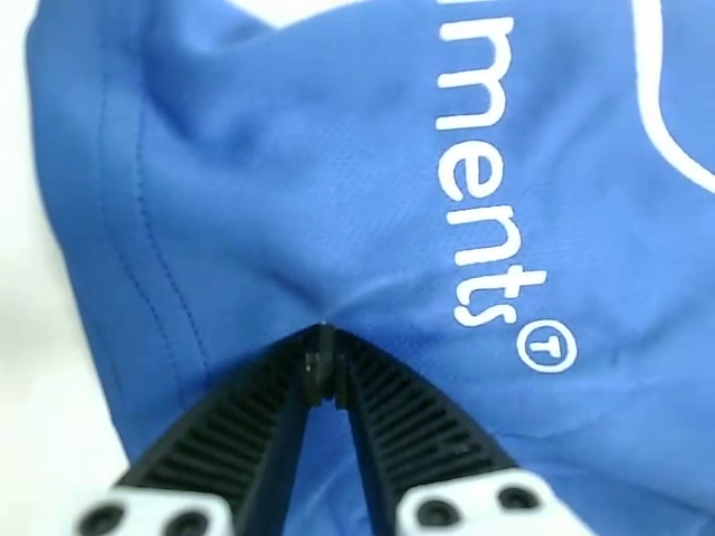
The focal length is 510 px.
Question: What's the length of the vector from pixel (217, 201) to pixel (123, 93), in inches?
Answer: 1.2 in

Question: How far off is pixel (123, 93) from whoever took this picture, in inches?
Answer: 4.2 in

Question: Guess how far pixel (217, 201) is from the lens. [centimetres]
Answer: 11.0 cm

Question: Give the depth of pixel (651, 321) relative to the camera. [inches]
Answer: 5.2 in

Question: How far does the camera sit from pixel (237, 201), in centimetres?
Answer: 11.0 cm

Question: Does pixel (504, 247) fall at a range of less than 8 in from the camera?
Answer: yes

